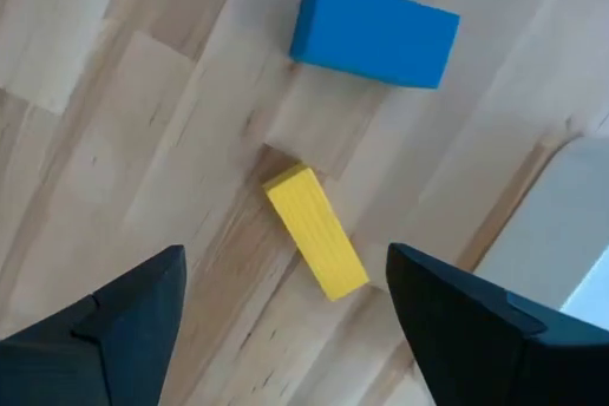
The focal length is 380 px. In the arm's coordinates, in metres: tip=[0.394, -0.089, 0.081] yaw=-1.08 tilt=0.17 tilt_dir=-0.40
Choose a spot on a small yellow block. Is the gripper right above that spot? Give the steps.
Small yellow block: pixel (295, 189)
Going straight down, the gripper lands at: (253, 189)
Error right in the picture: about 0.018 m
Error up in the picture: about 0.003 m
Picture right, in the arm's axes = (cos(yaw), sin(yaw)) = (cos(-1.08), sin(-1.08)) = (0.471, -0.882)
Picture up, in the arm's axes = (-sin(yaw), cos(yaw)) = (0.882, 0.471)
Move = error right * picture right + error up * picture up = 0.018 * (0.471, -0.882) + 0.003 * (0.882, 0.471) = (0.011, -0.014) m
New position = tip + move = (0.394, -0.089) + (0.011, -0.014) = (0.405, -0.103) m
Length of the move = sqrt(0.011^2 + (-0.014)^2) = 0.018 m
Lined up (within 0.02 m)? 0.018 < 0.02, so yes
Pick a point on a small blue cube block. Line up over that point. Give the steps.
Small blue cube block: pixel (371, 34)
Going straight down, the gripper lands at: (253, 189)
Error right in the picture: about 0.042 m
Error up in the picture: about 0.068 m
Picture right, in the arm's axes = (cos(yaw), sin(yaw)) = (cos(-1.08), sin(-1.08)) = (0.471, -0.882)
Picture up, in the arm's axes = (-sin(yaw), cos(yaw)) = (0.882, 0.471)
Move = error right * picture right + error up * picture up = 0.042 * (0.471, -0.882) + 0.068 * (0.882, 0.471) = (0.080, -0.005) m
New position = tip + move = (0.394, -0.089) + (0.080, -0.005) = (0.474, -0.094) m
Length of the move = sqrt(0.080^2 + (-0.005)^2) = 0.080 m
Lined up before the move (within 0.02 m)? 0.080 >= 0.02, so no
